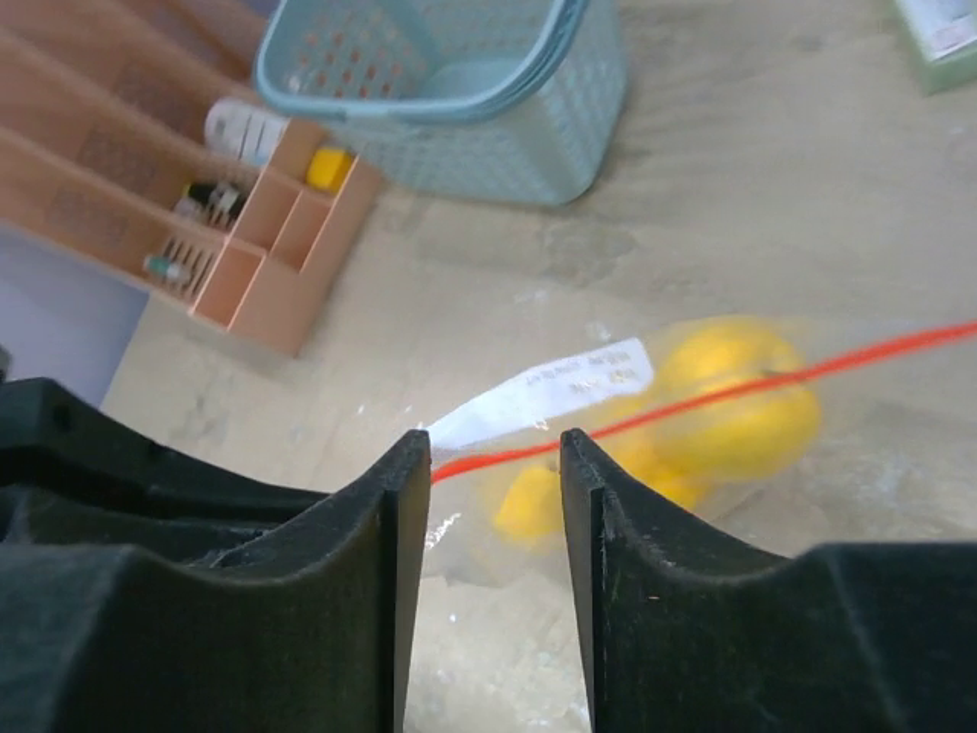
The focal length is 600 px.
If the orange zip strip were removed, would the number of items to the right of the gripper, from the camera's view, go down? Answer in JSON.
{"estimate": "yes"}
To push the orange zip strip away from the gripper, which side of it should your hand go on, left or right, as seen from the camera? Answer in JSON.
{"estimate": "left"}
